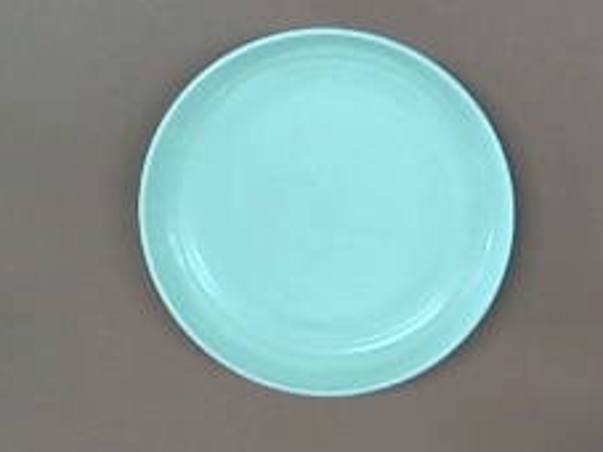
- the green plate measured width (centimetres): 20.0
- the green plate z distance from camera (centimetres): 56.4
